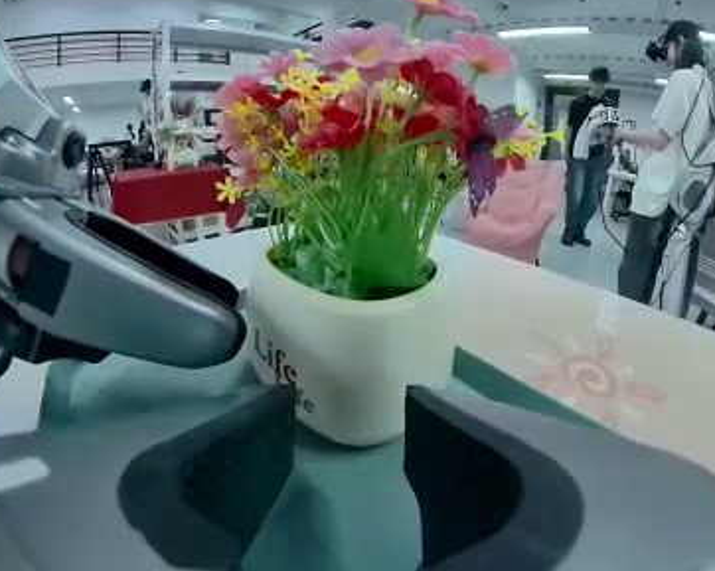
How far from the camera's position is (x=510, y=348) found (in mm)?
218

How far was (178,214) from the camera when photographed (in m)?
1.446

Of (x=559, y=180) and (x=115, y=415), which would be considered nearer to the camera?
(x=115, y=415)

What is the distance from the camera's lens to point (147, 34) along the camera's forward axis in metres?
4.905

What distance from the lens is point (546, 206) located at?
1654 millimetres

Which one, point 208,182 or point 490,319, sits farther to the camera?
point 208,182

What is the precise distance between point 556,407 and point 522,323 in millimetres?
107

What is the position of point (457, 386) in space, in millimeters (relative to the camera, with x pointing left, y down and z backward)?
(-65, 67, -190)

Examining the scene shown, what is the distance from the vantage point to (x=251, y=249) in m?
0.384

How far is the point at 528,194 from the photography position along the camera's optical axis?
6.010 feet

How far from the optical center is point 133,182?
1242 millimetres

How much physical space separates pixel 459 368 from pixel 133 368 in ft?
0.720

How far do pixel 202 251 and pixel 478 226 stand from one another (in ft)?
5.698

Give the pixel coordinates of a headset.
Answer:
(656,52)

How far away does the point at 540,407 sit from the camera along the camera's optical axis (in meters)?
0.158

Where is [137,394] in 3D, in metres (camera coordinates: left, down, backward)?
(0.135, 0.071, -0.158)

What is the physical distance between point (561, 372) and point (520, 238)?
1668mm
